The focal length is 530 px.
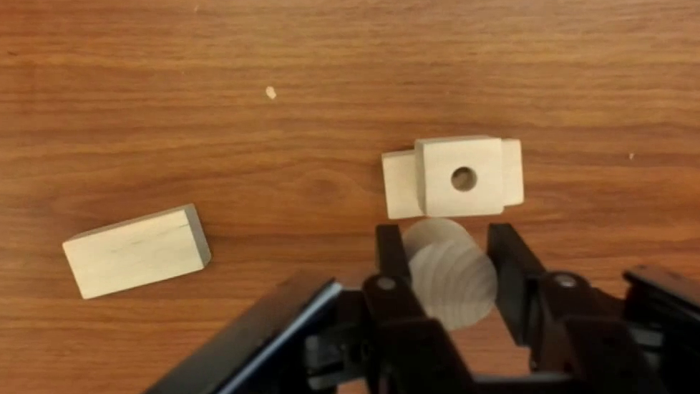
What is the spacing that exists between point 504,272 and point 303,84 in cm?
13.8

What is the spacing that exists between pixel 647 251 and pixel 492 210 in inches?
4.19

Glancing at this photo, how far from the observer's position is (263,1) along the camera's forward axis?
240 mm

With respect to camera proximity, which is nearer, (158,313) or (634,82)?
(634,82)

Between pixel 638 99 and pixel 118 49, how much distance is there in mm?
242

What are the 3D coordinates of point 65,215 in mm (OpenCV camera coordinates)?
(-141, 10, 265)

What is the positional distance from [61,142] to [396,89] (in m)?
0.163

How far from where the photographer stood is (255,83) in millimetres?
248

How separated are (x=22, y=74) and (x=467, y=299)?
23.0 centimetres

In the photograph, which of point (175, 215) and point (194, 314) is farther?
point (194, 314)

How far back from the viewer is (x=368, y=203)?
0.256m

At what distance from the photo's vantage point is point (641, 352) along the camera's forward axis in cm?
9.4

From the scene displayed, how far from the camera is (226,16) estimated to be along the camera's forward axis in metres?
0.242

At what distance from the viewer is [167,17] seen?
24.4 centimetres

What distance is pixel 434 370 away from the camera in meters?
0.090

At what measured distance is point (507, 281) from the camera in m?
0.150

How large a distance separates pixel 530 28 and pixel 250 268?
6.93 inches

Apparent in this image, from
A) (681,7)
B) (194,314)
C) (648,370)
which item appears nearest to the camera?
(648,370)

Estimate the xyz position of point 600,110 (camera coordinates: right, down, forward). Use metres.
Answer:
(0.117, -0.040, 0.243)

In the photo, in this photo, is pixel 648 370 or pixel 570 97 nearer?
pixel 648 370

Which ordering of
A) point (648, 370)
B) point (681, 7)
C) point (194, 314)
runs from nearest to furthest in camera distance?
point (648, 370) → point (681, 7) → point (194, 314)

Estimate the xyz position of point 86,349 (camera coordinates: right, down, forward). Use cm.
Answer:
(-13.8, 8.0, 27.9)

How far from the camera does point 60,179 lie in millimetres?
261
